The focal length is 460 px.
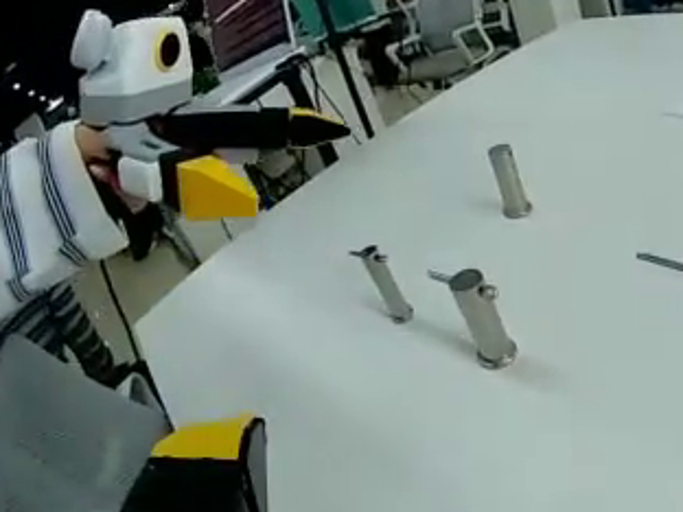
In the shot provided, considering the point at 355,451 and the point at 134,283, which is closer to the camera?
the point at 355,451

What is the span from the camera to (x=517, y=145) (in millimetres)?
497

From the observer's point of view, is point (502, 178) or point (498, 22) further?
point (498, 22)

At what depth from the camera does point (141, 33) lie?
0.822 feet

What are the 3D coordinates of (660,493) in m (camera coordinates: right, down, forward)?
(0.132, 0.113, 0.153)

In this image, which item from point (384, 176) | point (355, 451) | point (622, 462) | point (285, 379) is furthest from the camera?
point (384, 176)

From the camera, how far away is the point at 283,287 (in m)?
0.473

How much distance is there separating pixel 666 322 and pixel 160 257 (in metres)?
3.556

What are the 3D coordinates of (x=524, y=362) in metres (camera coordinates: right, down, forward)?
(0.107, 0.066, 0.259)

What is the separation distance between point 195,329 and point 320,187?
0.278m

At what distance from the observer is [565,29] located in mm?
900

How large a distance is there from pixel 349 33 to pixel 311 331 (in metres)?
1.728

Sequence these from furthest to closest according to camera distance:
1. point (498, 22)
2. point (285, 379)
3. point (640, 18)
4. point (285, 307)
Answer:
point (498, 22)
point (640, 18)
point (285, 307)
point (285, 379)

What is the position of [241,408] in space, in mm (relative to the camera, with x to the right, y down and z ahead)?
(-85, 118, 353)

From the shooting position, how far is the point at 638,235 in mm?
289

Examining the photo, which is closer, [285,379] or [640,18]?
[285,379]

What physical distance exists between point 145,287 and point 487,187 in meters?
3.051

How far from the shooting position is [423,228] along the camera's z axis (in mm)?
441

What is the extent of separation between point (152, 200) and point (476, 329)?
0.192 m

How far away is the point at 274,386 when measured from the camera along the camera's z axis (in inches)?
14.00

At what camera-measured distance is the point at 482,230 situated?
389mm

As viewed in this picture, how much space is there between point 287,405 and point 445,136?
0.437 m

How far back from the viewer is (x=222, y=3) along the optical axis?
84.7 cm
